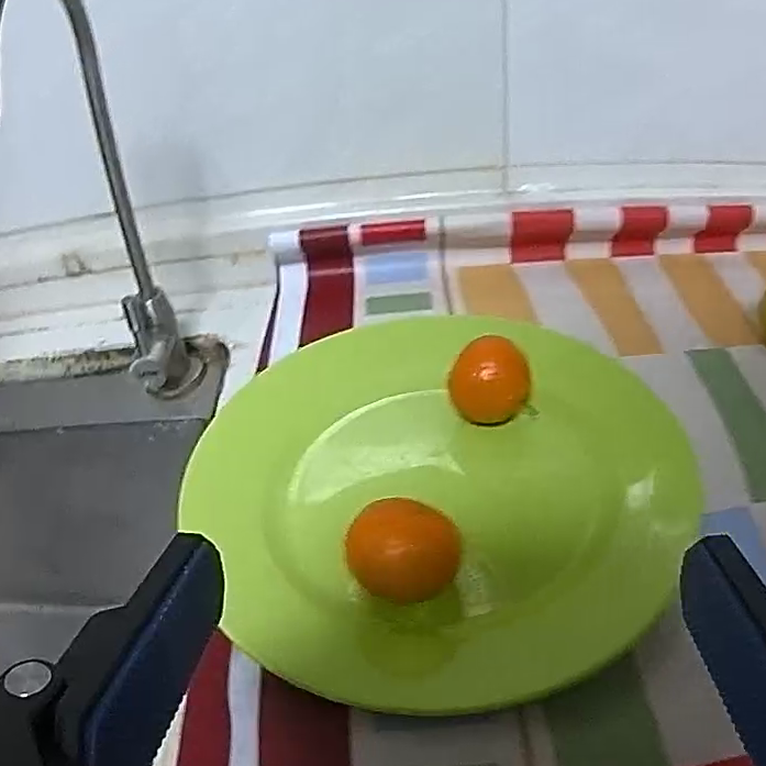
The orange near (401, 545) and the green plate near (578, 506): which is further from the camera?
the green plate

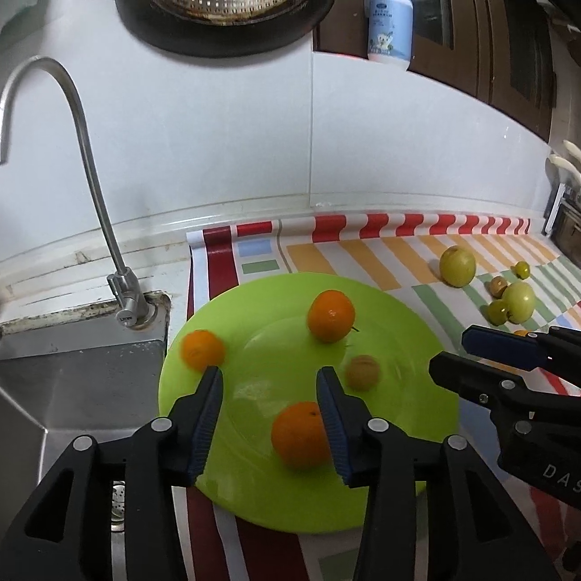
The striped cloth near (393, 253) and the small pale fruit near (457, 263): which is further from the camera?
the striped cloth

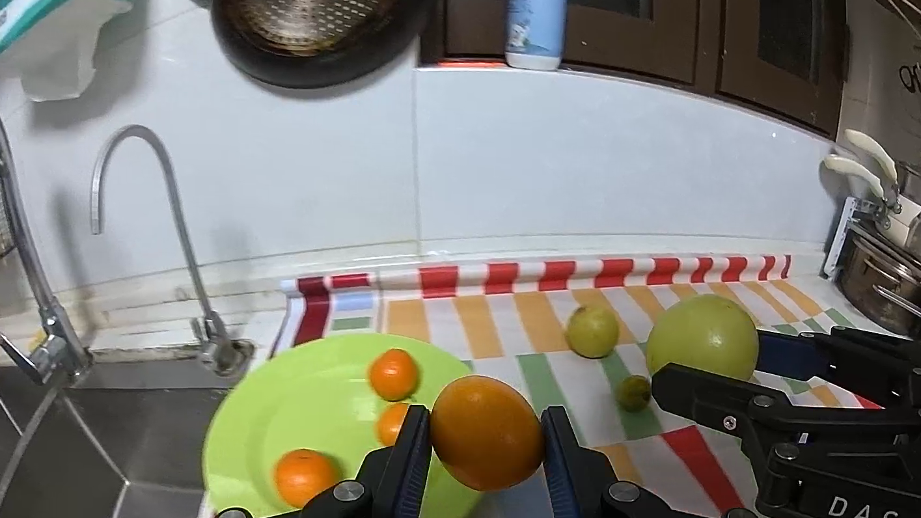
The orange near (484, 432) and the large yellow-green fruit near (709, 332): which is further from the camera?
the large yellow-green fruit

